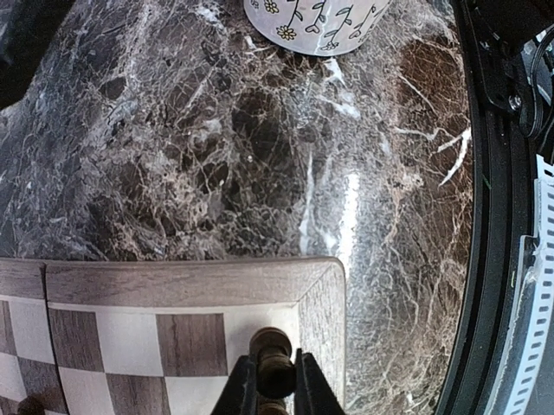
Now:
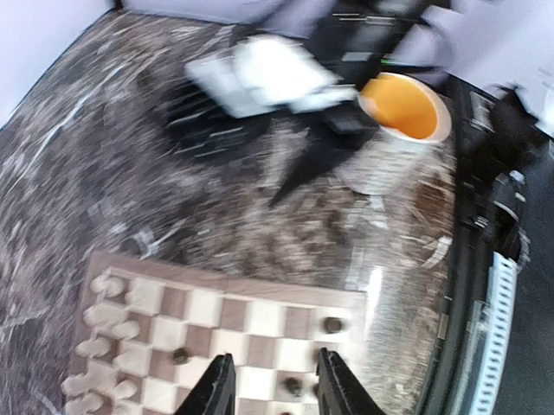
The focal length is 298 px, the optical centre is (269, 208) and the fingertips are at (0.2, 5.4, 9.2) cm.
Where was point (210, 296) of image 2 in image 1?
[27, 311]
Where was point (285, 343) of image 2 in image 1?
[178, 385]
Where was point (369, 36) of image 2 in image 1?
out of view
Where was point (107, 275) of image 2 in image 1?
out of view
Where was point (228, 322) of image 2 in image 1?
[66, 354]
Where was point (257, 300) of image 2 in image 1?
[105, 309]
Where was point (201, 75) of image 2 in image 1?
out of view
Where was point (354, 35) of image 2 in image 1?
out of view
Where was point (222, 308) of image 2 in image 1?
[51, 330]
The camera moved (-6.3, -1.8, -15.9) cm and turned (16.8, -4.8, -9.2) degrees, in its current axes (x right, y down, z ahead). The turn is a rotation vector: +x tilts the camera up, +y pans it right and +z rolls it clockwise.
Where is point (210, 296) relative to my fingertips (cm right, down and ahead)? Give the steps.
Match in image 1: (27, 311)
Lens distortion: too large to triangulate
Depth ≈ 26.3 cm
Right of the camera ≈ -5.4 cm
Down from the camera ≈ 8.0 cm
Offset = (right, down, depth) - fingertips = (-5.4, 8.0, 26.3) - (0.2, 5.4, 9.2) = (-5.6, 2.6, 17.1) cm
Between the fingers? no
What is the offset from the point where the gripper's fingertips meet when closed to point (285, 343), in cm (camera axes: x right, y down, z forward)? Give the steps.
Match in image 1: (178, 385)
Lens distortion: large, but it mostly cancels out here
Without the rotation = (178, 385) rotated by (-16.8, 4.8, 9.2) degrees = (145, 503)
Shift in y = 503 - 343 = 160 px
Pixels from centre = 503 - 208 = 295 px
Depth = (focal length × move down - pixels from centre × move ahead) / shift = (298 × (-1.8) - 295 × (-15.9)) / 160 = (-536.4 - (-4690.5)) / 160 = 4154.1 / 160 = 26.0 cm
Right of the camera ≈ 1.4 cm
Down from the camera ≈ 12.6 cm
Offset = (right, down, depth) - fingertips = (1.4, 12.6, 26.0) - (0.2, 5.4, 9.2) = (1.2, 7.2, 16.8) cm
Between the fingers? no
